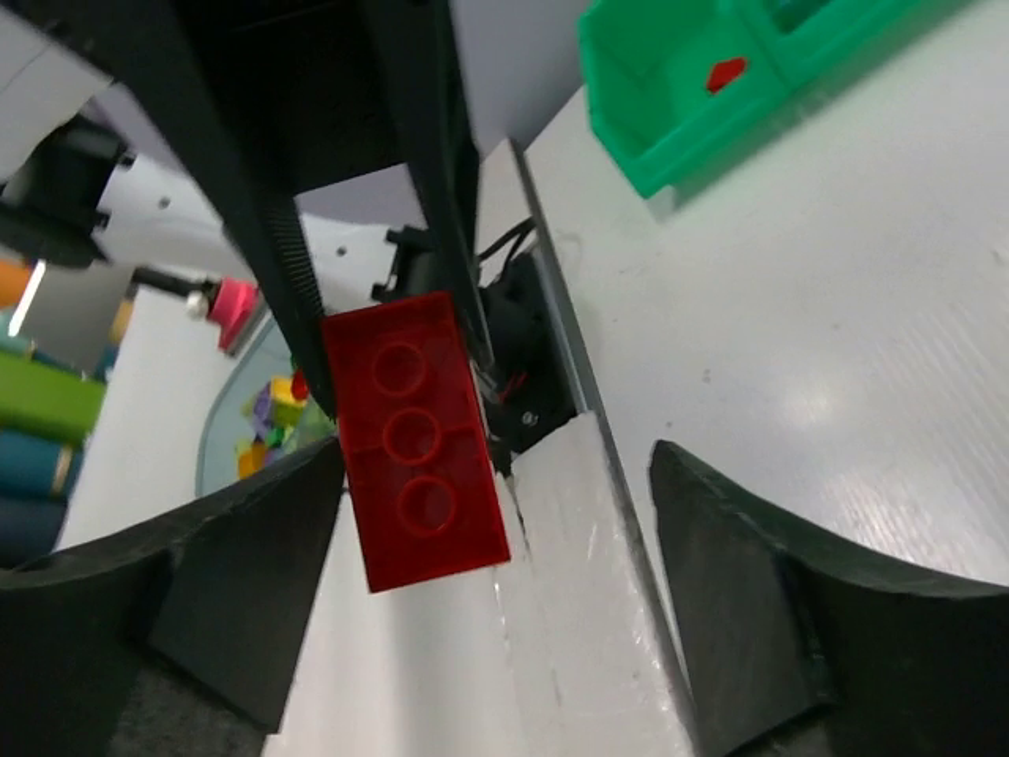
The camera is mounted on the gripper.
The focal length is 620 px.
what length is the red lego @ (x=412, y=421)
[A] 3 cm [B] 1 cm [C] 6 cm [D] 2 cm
[C]

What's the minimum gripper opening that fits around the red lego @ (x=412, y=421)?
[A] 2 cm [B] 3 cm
[B]

